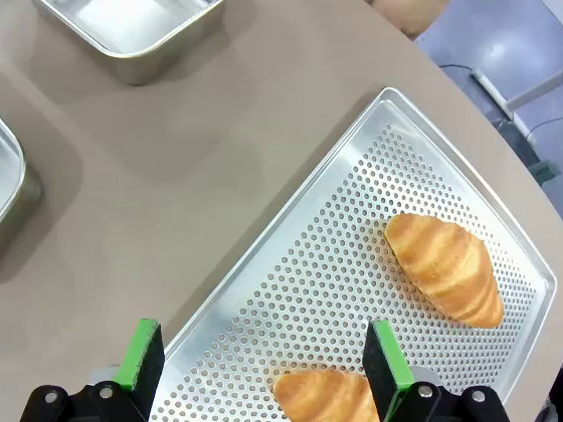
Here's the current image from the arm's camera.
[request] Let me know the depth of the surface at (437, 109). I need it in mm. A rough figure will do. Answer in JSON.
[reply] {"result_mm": 331}
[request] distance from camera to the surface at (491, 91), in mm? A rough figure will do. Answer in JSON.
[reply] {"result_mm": 1501}
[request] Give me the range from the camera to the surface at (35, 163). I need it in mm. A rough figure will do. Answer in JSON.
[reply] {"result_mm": 236}
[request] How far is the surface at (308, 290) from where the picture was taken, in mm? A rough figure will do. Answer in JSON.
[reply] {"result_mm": 270}
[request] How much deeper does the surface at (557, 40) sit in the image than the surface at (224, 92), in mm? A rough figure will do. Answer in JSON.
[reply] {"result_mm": 1661}
